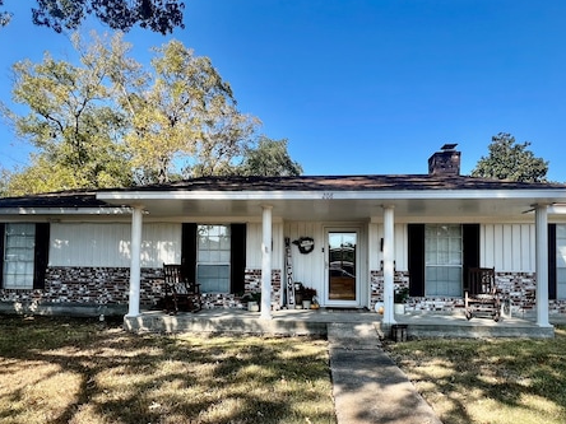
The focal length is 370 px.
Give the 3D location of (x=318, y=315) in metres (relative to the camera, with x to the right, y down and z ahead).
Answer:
(0.76, 2.21, 7.54)

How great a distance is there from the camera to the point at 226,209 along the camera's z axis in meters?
8.13

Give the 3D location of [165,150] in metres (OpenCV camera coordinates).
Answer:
(-5.74, -2.91, 19.14)

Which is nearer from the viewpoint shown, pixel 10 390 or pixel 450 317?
pixel 10 390

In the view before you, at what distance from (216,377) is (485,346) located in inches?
172

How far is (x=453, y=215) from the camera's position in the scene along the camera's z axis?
8.18 m

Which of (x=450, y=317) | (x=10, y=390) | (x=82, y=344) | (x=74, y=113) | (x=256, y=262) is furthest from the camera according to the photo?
(x=74, y=113)

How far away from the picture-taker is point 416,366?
4614mm

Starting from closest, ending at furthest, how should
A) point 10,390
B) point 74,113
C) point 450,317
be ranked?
point 10,390, point 450,317, point 74,113

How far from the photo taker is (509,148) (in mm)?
36184

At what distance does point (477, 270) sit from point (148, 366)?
21.7 ft

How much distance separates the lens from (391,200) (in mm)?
6563

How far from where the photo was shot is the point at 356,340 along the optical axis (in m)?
6.04

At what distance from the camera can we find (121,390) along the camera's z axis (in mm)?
3876

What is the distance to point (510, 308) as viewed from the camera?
755cm

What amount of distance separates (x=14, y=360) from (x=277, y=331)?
395 centimetres

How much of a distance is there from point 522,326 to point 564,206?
3117 mm

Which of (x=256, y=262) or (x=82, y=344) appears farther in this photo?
(x=256, y=262)

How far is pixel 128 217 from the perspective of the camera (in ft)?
31.3

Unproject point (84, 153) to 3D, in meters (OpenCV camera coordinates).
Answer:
(-9.79, -2.79, 19.64)

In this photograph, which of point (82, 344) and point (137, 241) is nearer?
point (82, 344)

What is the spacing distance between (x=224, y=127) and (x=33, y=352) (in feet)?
59.0

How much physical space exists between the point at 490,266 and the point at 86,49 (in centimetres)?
2046
